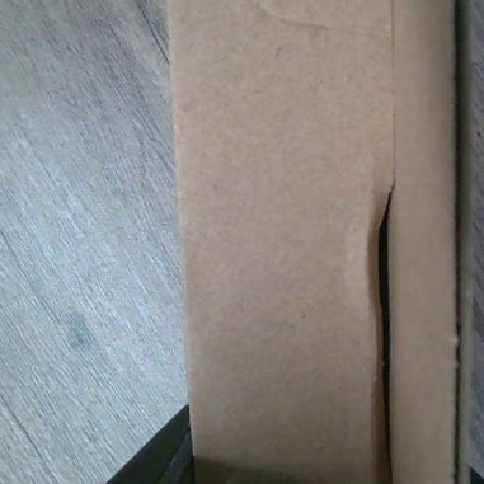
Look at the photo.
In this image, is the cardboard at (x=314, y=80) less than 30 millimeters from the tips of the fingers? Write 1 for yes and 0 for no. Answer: 0
